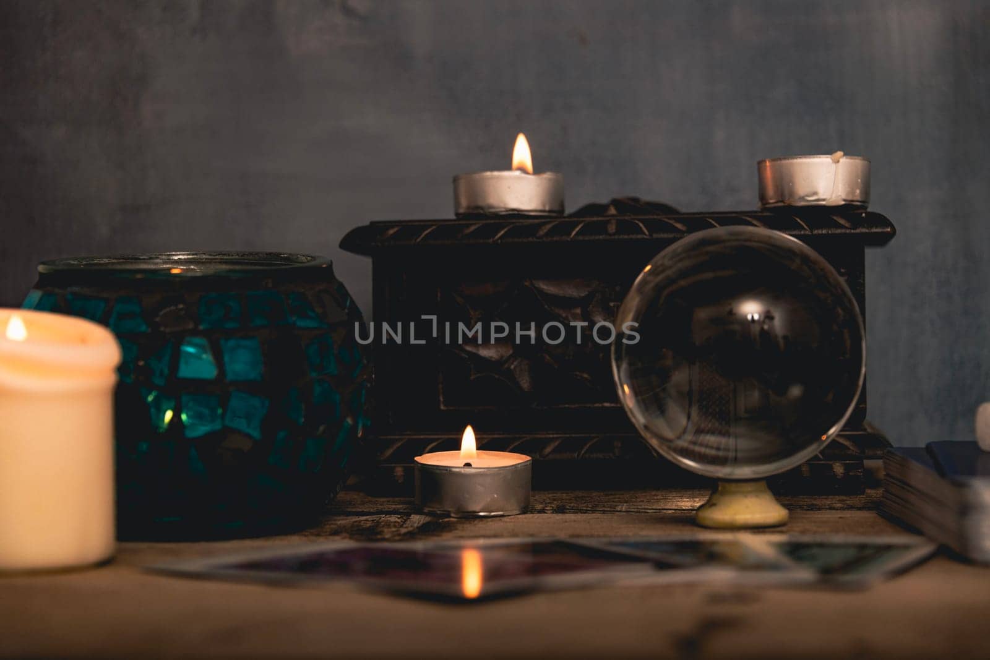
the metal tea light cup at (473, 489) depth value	0.52 m
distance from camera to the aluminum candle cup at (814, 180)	0.57 m
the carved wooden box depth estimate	0.57 m
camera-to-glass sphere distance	0.48 m
